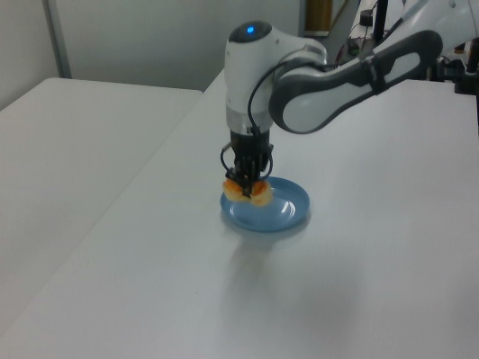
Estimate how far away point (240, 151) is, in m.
1.027
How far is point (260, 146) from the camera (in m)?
1.017
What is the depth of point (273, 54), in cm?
89.1
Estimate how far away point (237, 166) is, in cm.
104.8
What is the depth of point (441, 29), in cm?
78.0
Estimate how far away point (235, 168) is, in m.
1.048
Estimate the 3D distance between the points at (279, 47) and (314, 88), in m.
0.112
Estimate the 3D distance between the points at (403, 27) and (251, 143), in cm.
32.3
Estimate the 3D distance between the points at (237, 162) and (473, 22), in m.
0.448
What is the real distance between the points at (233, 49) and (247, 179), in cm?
28.7
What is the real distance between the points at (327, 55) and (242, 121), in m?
0.177
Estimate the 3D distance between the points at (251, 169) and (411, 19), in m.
0.395
